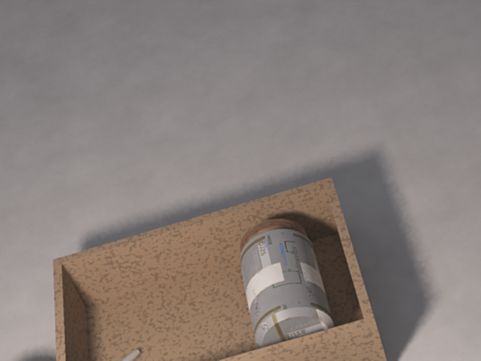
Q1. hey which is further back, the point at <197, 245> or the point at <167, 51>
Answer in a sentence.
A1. In terms of distance to the camera, between the point at <197, 245> and the point at <167, 51> the larger belongs to the point at <167, 51>.

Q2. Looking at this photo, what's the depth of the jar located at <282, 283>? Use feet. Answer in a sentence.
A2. Seen from the camera, the jar located at <282, 283> lies at a depth of 3.7 feet.

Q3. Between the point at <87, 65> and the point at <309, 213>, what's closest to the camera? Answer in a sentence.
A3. Between the point at <87, 65> and the point at <309, 213>, the one more in the foreground is the point at <309, 213>.

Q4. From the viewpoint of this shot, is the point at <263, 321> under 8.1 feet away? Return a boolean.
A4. true

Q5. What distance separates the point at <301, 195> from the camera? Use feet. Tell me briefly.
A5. The point at <301, 195> is at a depth of 4.0 feet.

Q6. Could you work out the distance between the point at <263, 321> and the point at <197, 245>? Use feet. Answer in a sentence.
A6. The estimated distance from the point at <197, 245> to the point at <263, 321> is 0.5 feet.

